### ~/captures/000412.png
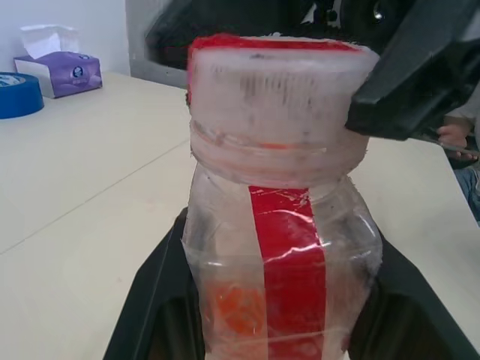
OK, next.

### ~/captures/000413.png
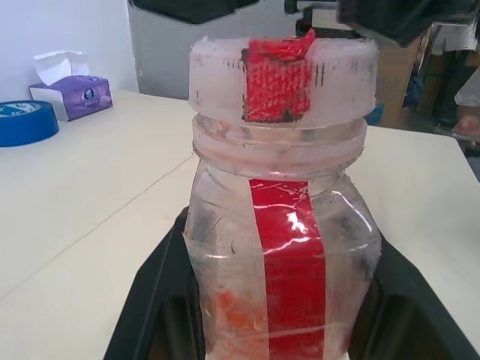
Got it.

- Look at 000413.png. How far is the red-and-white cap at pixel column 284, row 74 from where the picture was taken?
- 5.6 centimetres
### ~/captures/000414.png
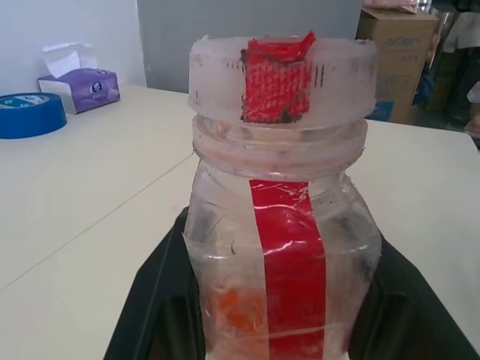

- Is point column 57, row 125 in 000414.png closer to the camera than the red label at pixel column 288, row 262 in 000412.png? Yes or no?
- no
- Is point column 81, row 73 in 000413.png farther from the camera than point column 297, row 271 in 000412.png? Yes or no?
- yes
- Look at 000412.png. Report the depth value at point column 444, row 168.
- 45.2 centimetres
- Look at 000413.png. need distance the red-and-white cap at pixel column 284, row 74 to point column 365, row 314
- 5.3 centimetres
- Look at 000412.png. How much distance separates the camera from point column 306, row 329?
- 6.2 centimetres
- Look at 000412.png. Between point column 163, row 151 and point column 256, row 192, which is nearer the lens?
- point column 256, row 192
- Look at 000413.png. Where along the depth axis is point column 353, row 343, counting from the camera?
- 6.7 centimetres
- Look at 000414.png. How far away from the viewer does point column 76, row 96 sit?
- 55.5 centimetres
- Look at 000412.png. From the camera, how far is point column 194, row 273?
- 6.1 centimetres
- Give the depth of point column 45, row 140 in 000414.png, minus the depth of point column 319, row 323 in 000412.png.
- 39.6 centimetres
